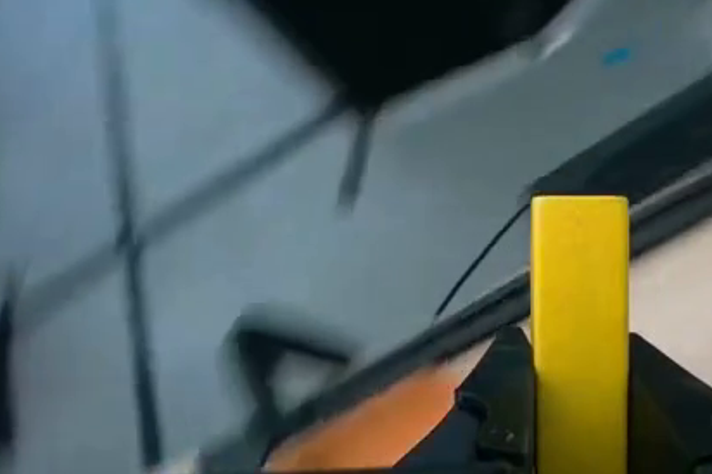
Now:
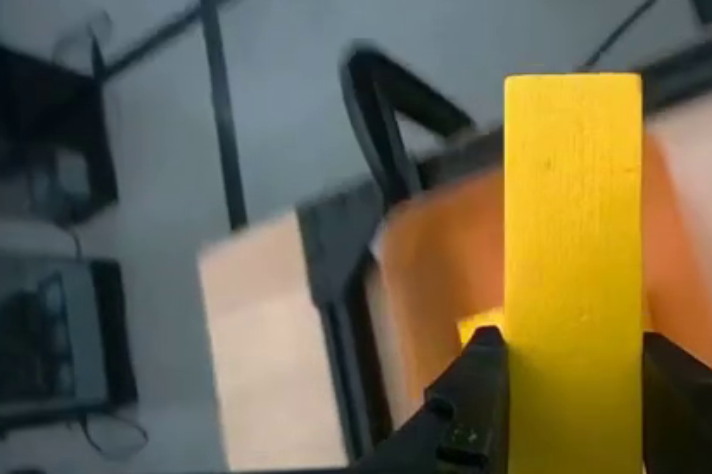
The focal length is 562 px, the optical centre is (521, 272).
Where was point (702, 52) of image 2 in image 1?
[500, 297]
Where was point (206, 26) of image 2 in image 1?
[127, 266]
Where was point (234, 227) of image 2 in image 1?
[150, 462]
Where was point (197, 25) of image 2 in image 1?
[118, 265]
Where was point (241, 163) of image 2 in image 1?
[159, 393]
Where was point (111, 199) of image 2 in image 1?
[9, 452]
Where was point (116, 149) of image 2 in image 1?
[21, 397]
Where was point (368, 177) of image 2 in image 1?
[256, 422]
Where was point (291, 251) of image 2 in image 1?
out of view
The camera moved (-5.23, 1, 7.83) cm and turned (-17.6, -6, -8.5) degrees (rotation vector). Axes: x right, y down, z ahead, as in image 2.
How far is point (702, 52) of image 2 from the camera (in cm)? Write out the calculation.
In image 1: (500, 297)
Lens distortion: small
With the camera's turn undone = (500, 297) rotated by (17.6, 6, 8.5) degrees = (569, 122)
Shift in x = 569 - 702 = -133 px
Pixels from centre = 569 - 521 = 48 px
Depth = (focal length × move right - pixels from centre × move ahead) / shift = (562 × (-5.23) - 48 × 7.83) / (-133) = (-2939.26 - 375.84) / (-133) = -3315.1 / (-133) = 24.9 cm
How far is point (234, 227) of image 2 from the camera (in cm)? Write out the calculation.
In image 1: (150, 462)
Lens distortion: small
With the camera's turn undone = (150, 462) rotated by (17.6, 6, 8.5) degrees = (232, 231)
Shift in y = 231 - 227 = 4 px, too small to triangulate
Depth by eye ≈ 157.4 cm
